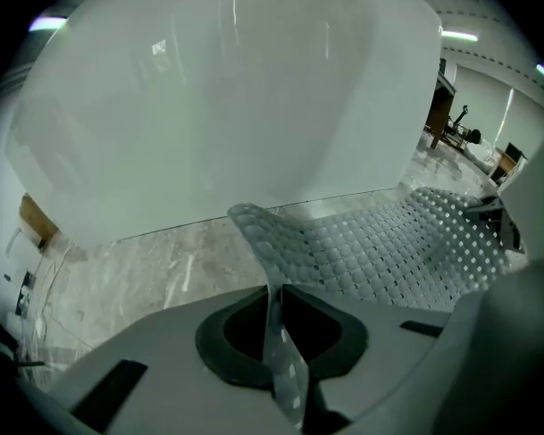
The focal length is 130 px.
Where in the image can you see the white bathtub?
[214,98]

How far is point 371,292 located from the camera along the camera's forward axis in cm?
18.3

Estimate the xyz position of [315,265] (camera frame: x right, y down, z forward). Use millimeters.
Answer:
(80, 89, 232)

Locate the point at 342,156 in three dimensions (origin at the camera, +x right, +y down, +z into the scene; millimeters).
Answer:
(157, -137, 264)

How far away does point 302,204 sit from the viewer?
1.118 ft

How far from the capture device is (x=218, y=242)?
0.29 m

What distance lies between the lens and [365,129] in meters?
0.22

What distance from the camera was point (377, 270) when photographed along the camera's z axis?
0.21 meters

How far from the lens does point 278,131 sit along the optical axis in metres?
0.21

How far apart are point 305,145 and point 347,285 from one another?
0.27m

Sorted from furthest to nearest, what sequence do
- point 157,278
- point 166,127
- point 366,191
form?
point 366,191 > point 157,278 > point 166,127

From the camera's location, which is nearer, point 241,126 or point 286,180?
point 241,126

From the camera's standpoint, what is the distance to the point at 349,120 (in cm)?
20.2

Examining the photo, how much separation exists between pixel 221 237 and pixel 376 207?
1.339 feet

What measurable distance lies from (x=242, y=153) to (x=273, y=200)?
13.8 cm

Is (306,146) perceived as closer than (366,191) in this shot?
Yes

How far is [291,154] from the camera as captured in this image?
245 mm

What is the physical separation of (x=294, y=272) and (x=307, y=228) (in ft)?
0.36
